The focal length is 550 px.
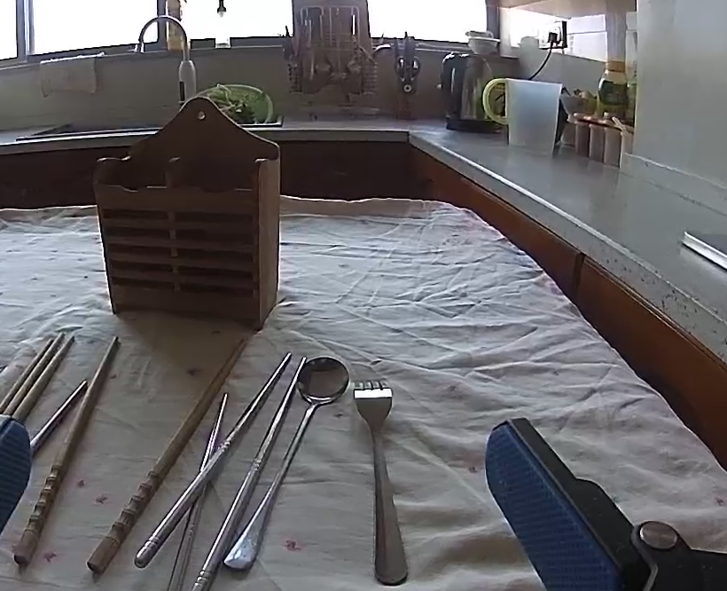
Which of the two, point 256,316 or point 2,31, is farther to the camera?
point 2,31

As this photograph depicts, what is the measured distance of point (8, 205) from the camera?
135.2cm

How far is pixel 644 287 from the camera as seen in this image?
47.2cm

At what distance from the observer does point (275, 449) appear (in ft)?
1.005

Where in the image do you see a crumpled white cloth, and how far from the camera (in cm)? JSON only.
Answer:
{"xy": [466, 293], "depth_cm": 52.7}

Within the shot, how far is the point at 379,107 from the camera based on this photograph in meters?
1.786

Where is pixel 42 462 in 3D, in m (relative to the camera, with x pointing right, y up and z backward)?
(-0.180, -0.101, -0.265)

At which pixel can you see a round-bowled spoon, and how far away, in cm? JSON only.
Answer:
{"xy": [324, 380], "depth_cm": 36.1}

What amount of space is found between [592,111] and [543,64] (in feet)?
1.482

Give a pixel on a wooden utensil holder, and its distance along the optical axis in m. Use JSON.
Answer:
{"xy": [189, 232], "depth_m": 0.423}

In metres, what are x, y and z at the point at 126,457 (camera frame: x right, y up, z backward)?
(-0.132, -0.095, -0.282)

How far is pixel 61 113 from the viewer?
175.2cm

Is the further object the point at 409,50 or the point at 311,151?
the point at 409,50

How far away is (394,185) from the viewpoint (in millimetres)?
1485

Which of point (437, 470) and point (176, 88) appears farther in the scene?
point (176, 88)

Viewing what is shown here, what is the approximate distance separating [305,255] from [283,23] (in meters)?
1.675

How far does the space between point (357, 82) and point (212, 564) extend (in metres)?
1.723

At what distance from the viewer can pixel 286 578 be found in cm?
21.9

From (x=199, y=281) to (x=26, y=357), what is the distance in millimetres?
157

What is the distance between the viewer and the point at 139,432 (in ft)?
1.003
